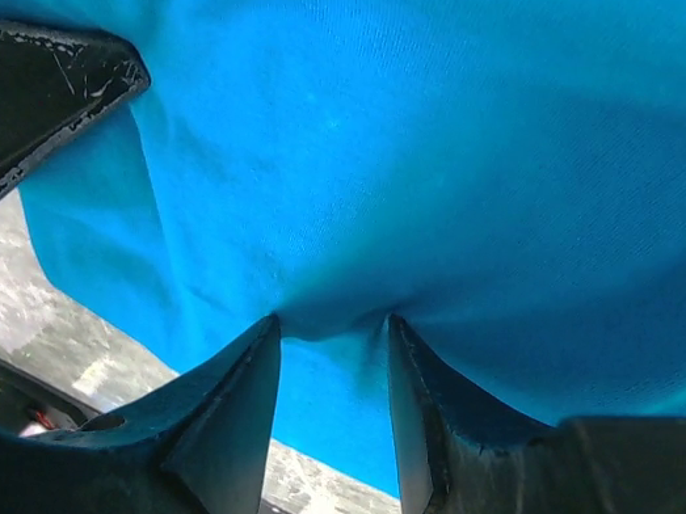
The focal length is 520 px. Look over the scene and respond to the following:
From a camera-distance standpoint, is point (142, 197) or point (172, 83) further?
point (142, 197)

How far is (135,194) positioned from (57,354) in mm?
266

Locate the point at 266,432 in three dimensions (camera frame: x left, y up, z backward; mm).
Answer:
(19, -43, -126)

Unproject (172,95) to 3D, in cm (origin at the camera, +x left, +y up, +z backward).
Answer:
(4.8, 4.6, -14.7)

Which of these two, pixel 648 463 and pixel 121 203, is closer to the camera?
pixel 648 463

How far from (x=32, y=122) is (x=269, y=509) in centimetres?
34.2

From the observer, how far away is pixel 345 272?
147mm

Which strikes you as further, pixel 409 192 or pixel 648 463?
pixel 409 192

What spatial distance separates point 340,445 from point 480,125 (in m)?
0.130

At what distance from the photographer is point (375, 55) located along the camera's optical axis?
108mm

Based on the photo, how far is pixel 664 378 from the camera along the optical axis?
0.409 ft

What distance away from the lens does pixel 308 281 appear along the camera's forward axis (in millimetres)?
156

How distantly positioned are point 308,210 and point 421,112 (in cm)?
4.4

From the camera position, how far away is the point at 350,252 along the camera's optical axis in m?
0.142

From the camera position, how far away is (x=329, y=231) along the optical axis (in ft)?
0.463

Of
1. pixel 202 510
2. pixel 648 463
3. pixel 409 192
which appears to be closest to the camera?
pixel 648 463

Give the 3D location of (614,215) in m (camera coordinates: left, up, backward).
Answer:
(-0.058, 0.009, -0.108)

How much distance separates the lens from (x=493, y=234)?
122 millimetres

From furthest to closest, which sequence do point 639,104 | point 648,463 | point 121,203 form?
point 121,203 > point 639,104 > point 648,463

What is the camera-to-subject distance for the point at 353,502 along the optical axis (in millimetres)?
295

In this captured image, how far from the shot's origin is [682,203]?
0.334ft

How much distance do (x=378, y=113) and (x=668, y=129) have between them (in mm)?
58
